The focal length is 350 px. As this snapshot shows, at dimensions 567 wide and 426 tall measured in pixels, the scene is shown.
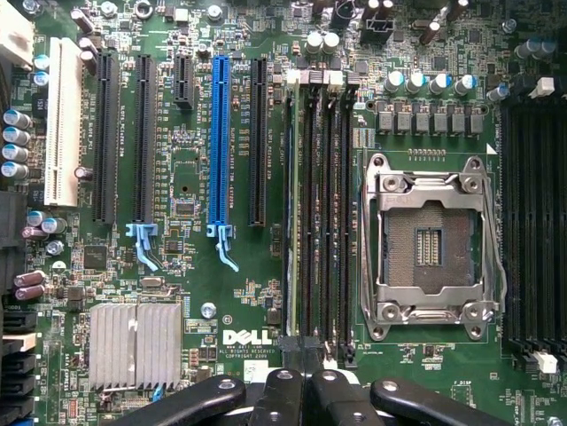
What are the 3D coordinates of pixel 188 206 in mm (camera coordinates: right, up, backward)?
(-52, 6, -191)

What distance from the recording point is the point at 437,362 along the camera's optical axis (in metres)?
0.195

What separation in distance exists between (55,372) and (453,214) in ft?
0.767

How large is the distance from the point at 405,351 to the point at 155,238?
0.498 feet

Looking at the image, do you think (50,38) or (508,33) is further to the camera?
(508,33)

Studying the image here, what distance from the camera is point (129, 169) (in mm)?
191

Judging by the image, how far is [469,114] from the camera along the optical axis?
0.200 meters

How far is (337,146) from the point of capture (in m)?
0.195

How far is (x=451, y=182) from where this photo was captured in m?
0.197

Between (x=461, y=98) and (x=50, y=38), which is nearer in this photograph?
(x=50, y=38)

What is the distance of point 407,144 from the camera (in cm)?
19.8

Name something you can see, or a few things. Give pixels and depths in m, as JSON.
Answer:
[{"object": "empty socket", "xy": [429, 240], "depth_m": 0.195}, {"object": "ram", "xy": [291, 204], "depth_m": 0.192}]

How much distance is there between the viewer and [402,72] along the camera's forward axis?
19.9 cm

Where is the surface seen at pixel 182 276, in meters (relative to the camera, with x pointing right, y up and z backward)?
(-0.054, -0.032, -0.190)

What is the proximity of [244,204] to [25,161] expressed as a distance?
0.122 metres

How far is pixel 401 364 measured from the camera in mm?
194

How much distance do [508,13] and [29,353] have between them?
0.331 meters
